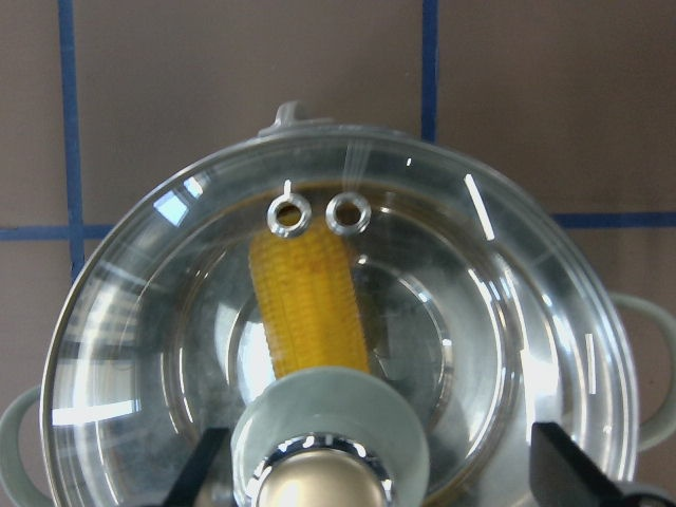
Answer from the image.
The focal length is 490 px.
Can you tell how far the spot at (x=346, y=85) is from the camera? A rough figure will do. About 0.33 metres.
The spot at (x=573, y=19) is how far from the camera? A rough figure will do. 0.32 metres, roughly.
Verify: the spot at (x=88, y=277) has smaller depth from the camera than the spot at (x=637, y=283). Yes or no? yes
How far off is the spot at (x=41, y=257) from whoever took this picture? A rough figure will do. The spot at (x=41, y=257) sits about 0.34 metres away.
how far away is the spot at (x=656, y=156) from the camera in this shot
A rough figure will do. Close to 0.32 metres.
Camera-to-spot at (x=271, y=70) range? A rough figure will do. About 0.33 metres from the camera.
